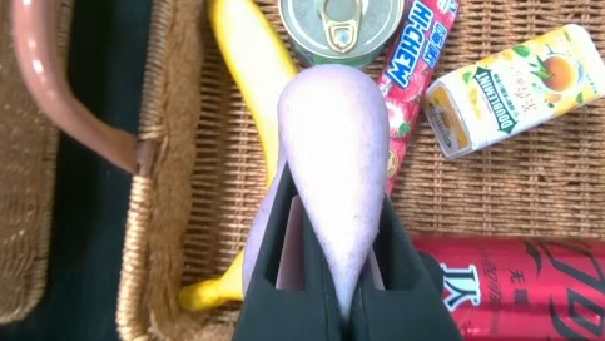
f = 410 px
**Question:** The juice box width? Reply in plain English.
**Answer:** The juice box is roughly 4.2 cm across.

